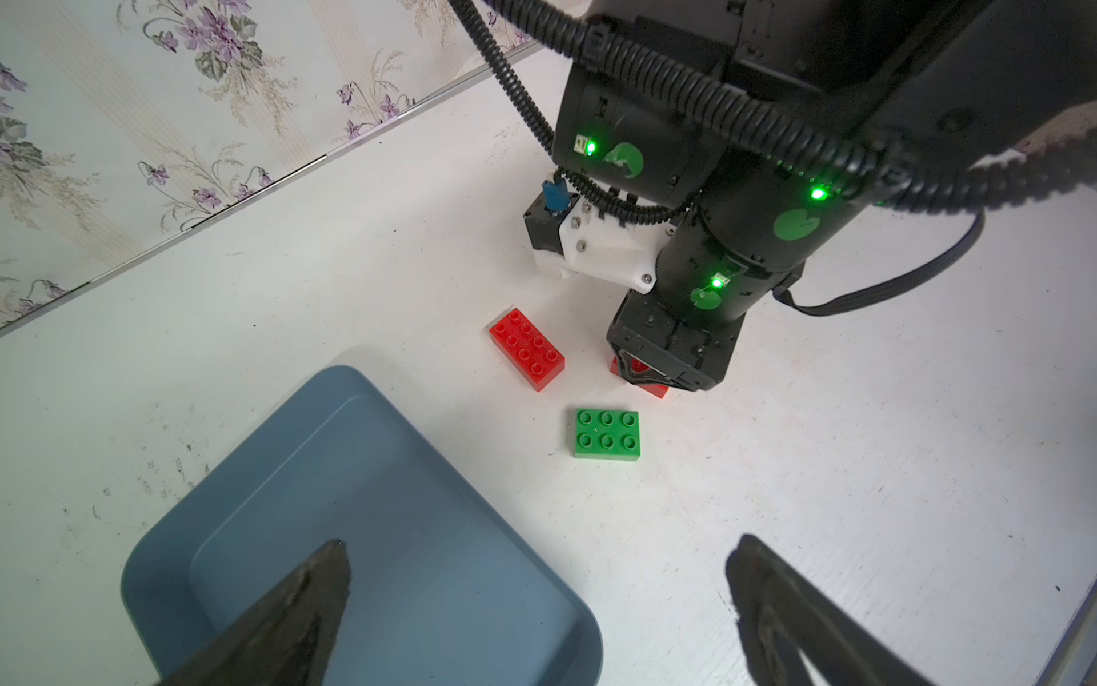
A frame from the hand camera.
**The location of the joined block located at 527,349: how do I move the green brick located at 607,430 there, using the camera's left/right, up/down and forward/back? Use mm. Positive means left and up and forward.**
(62, 56, 34)

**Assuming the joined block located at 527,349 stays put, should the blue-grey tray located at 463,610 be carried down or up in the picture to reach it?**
up

